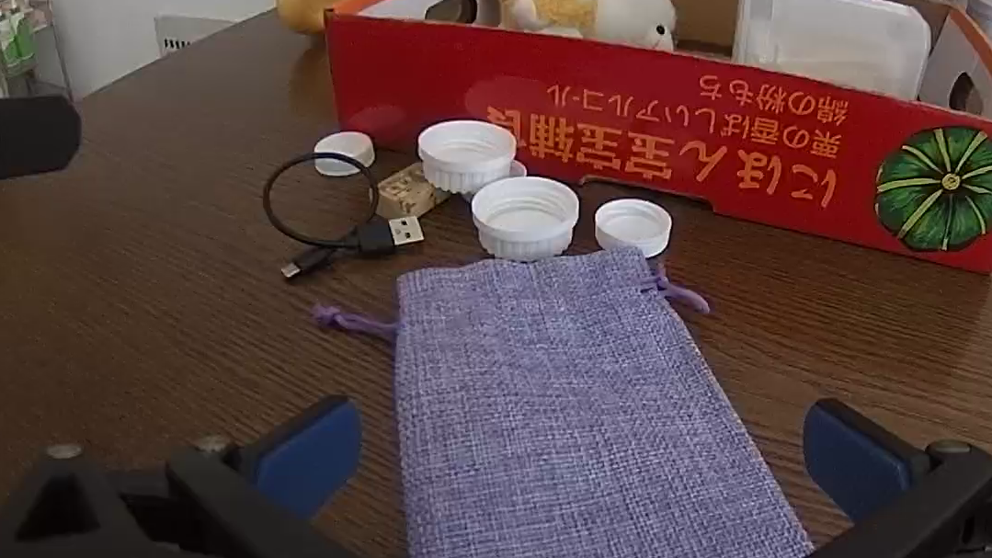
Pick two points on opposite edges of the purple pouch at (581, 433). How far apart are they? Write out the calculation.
Physical span ≈ 9.8 cm
Edges: (400, 450), (739, 420)
Apparent span = √((739 − 400)² + (450 − 420)²) = 340 px
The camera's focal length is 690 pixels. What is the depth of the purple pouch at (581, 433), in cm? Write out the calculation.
Distance from the camera = focal length × physical span ÷ apparent span = 690 × 9.8 ÷ 340 = 19.9 cm
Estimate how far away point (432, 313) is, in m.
0.23
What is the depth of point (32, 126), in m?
0.12
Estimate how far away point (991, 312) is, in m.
0.25
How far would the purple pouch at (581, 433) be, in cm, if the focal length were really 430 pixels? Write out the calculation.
Distance from the camera = focal length × physical span ÷ apparent span = 430 × 9.8 ÷ 340 = 12.4 cm
